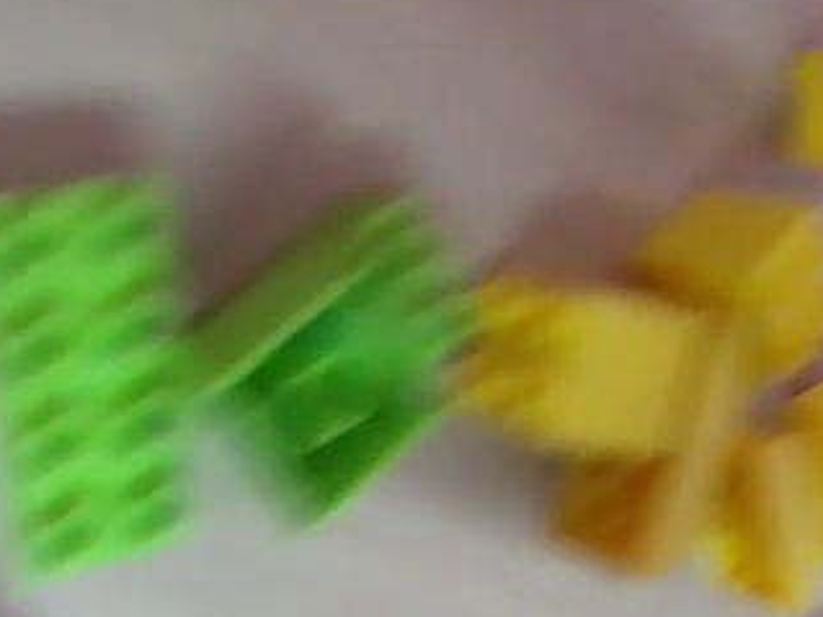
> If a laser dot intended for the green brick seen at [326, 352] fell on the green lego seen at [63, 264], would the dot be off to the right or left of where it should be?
Left
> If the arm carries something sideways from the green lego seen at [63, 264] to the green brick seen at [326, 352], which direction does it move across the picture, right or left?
Right
